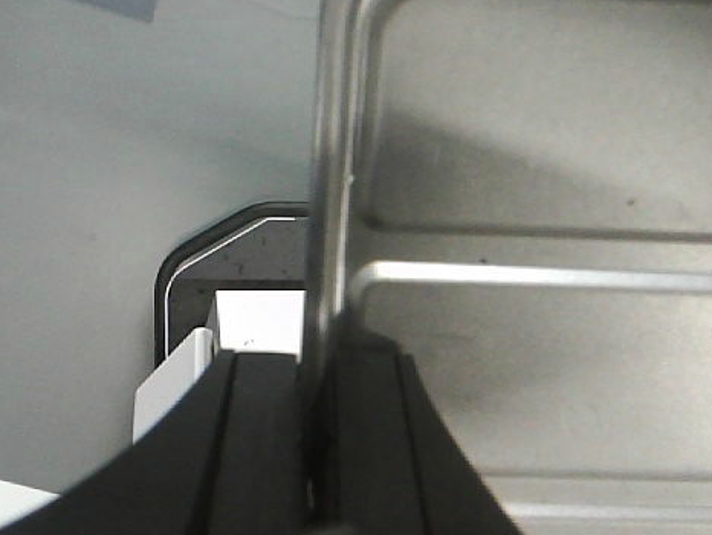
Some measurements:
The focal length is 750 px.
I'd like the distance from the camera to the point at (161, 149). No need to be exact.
0.87 m

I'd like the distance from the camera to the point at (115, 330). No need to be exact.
1.01 m

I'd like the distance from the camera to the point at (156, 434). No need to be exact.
0.09 m

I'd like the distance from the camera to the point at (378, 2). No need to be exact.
0.12 m

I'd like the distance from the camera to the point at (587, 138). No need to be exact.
0.13 m

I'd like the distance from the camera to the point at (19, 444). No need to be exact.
0.98 m

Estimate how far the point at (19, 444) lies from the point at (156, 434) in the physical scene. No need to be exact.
1.01 m

